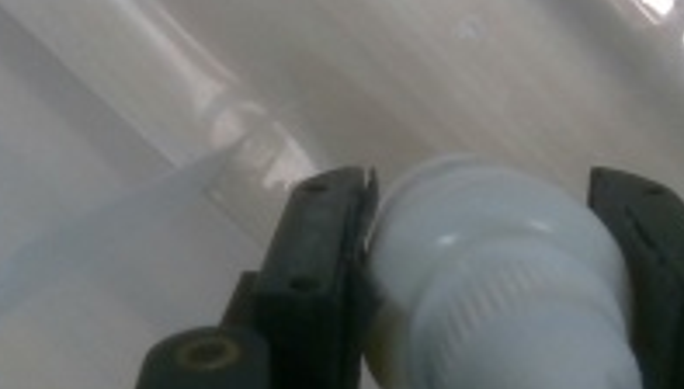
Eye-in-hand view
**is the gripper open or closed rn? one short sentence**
It's partly open, with a jaw on each side of a white, ribbed object.

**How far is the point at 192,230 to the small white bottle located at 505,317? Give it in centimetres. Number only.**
12.5

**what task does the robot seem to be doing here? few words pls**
grasping a white bottle

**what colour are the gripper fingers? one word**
black

